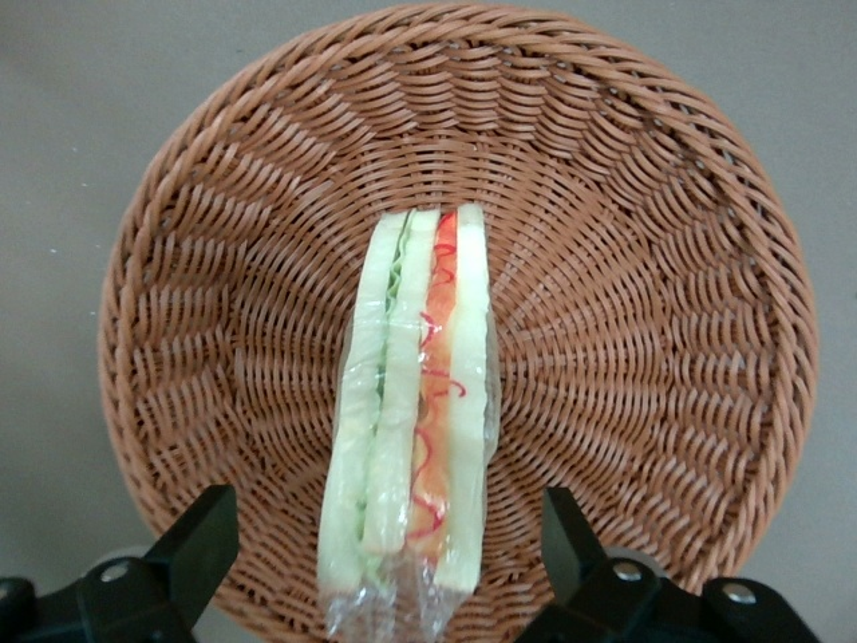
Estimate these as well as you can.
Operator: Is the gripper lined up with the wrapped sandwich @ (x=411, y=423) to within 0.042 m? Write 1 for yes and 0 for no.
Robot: 1
